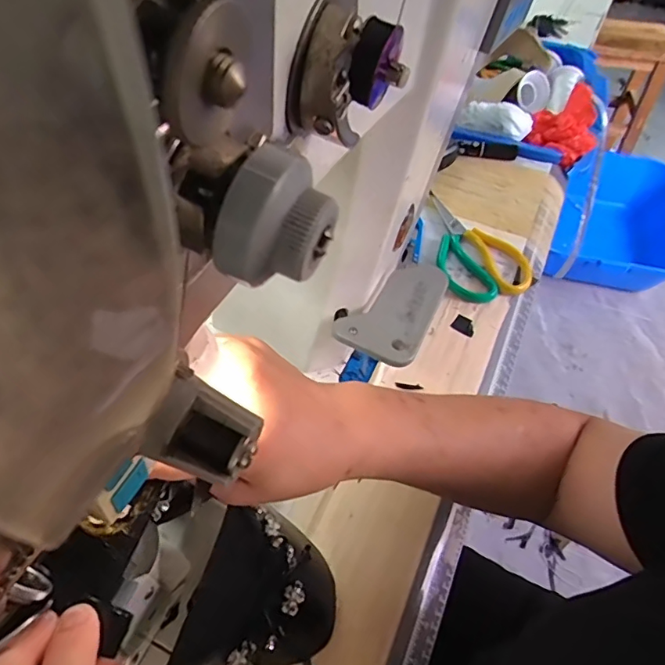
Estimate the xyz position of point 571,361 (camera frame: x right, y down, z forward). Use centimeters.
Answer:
(67.3, 8.3, 145.4)

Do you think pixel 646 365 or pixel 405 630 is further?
pixel 646 365

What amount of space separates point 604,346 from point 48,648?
157.7cm

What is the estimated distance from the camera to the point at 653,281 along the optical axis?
1.478 metres

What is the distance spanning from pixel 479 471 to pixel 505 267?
1.127 feet

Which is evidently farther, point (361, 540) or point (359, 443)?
point (361, 540)

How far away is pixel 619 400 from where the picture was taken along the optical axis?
1323 mm

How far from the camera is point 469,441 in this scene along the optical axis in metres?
0.307

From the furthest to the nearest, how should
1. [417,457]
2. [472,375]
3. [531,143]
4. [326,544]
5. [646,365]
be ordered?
1. [646,365]
2. [531,143]
3. [472,375]
4. [326,544]
5. [417,457]

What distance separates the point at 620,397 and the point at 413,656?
117.6 centimetres

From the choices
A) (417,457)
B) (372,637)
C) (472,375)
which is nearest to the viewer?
(417,457)

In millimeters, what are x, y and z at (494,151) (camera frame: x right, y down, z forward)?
(228, -255, 727)

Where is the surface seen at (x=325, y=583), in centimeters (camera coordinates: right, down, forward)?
(-0.5, 18.3, 37.7)

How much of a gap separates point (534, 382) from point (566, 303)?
0.319 metres

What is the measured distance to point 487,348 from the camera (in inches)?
20.92

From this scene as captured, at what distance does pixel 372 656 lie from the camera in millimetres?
359

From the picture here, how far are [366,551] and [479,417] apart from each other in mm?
153

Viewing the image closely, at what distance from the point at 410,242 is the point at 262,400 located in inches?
17.01

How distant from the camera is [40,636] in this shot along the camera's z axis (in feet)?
0.592

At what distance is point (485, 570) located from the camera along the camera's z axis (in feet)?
2.005

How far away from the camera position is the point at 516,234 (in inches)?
24.76

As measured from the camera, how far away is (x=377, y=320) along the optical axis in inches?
16.55
